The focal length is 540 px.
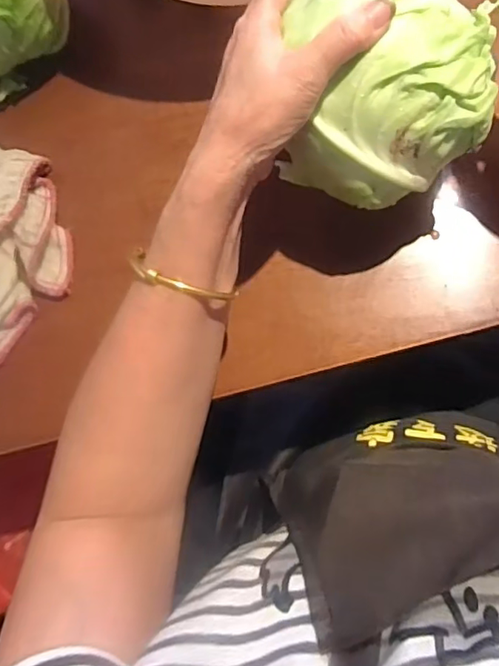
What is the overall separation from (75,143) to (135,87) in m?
0.127

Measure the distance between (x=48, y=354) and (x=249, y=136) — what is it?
0.234 meters

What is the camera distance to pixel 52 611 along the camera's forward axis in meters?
0.302

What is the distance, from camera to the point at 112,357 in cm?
31.6

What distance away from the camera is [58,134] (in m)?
0.432

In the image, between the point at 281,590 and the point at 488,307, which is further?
the point at 488,307

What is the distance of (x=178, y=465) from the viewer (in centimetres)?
34.5

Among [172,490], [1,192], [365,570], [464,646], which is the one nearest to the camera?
[464,646]

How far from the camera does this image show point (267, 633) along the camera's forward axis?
26.8 cm

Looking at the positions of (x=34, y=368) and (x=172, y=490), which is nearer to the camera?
(x=172, y=490)

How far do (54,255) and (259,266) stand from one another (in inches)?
5.70

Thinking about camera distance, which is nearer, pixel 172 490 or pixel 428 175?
pixel 428 175

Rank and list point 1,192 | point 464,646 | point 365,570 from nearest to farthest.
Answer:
point 464,646 < point 365,570 < point 1,192

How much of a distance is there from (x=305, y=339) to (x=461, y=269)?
0.400ft

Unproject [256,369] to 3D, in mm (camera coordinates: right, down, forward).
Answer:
(7, 18, 387)

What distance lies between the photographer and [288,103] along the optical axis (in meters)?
0.252

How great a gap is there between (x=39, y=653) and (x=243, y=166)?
0.224 m

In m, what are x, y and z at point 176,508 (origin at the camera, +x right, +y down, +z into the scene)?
(-0.037, 0.091, 0.358)

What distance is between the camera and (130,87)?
515mm

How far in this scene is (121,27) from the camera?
475mm

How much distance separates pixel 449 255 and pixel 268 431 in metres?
0.310

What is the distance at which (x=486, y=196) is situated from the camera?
1.230 ft

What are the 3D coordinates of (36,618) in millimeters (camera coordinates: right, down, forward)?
(-90, 117, 304)
